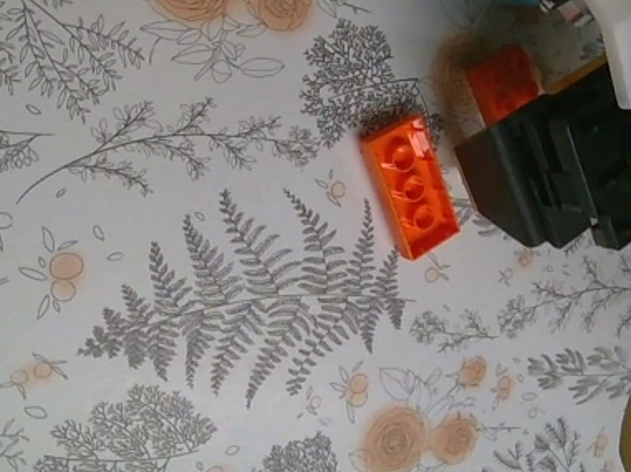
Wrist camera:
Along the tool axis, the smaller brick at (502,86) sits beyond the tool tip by 24.5 cm.
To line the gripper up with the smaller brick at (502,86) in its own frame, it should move 10.5 cm to the right and 2.7 cm down.
